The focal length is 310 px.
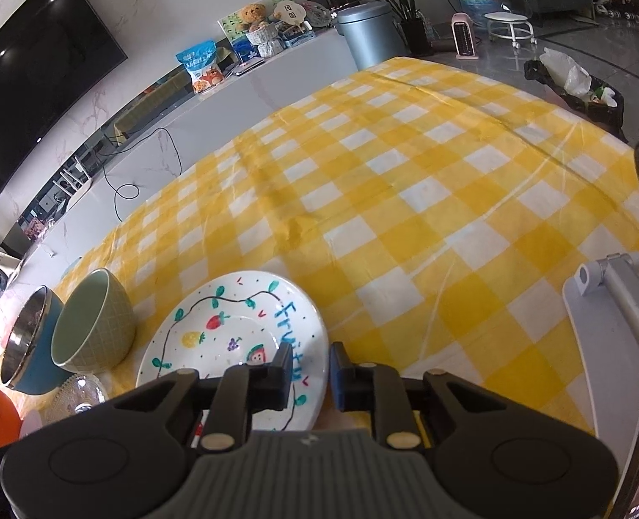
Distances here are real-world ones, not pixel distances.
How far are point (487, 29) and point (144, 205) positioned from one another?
6.449 ft

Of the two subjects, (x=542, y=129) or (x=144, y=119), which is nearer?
(x=542, y=129)

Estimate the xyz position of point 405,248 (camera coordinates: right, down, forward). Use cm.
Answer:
(5.3, -0.7, 19.3)

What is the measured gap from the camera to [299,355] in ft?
0.500

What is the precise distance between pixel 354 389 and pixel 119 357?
22.1 cm

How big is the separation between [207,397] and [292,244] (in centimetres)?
16.0

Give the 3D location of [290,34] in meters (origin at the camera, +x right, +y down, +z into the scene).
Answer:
(-0.126, -1.068, 1.226)

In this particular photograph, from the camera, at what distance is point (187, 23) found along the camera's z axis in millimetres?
1092

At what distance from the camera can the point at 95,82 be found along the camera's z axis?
39.54 inches

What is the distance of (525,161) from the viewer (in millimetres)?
197

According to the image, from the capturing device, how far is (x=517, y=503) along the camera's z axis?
0.107ft

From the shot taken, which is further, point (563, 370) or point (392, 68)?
point (392, 68)

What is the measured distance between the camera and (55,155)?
1165mm

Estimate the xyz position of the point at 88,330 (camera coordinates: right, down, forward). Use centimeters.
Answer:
(-22.1, 6.6, 24.0)

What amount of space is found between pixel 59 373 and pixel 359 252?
0.311 metres

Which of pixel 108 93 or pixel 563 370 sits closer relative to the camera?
pixel 563 370

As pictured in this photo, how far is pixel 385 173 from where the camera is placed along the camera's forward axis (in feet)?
0.804

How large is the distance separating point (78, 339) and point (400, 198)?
30.7cm

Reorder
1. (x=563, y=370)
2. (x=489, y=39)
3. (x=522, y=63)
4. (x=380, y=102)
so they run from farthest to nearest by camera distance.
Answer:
(x=489, y=39) > (x=522, y=63) > (x=380, y=102) > (x=563, y=370)

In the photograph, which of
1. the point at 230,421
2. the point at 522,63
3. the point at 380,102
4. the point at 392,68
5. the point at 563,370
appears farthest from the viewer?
the point at 522,63

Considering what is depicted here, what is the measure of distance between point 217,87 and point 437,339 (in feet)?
4.764

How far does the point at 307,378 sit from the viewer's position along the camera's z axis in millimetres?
142

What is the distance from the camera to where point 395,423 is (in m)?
0.061
